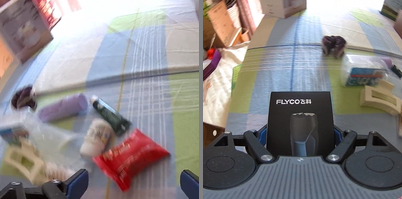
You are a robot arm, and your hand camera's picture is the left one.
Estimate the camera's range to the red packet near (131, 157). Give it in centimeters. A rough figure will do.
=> Approx. 17 cm
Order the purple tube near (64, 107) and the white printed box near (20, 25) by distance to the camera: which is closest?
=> The purple tube
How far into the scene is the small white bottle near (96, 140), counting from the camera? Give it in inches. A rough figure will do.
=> Approx. 8 in
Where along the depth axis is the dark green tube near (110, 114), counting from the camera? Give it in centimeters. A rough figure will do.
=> Approx. 24 cm
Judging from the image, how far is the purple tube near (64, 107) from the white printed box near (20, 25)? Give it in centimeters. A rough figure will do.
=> Approx. 35 cm
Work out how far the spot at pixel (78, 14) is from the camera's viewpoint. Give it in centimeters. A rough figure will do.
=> Approx. 64 cm
